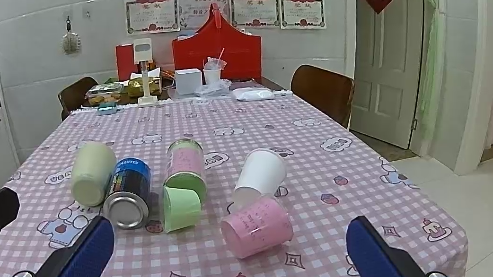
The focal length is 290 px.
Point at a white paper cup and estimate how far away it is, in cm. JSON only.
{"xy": [262, 173], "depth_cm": 42.1}
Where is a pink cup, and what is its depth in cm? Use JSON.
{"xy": [259, 227], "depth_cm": 32.1}
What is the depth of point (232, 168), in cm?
55.7
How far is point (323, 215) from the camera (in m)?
0.407
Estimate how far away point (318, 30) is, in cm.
155.7
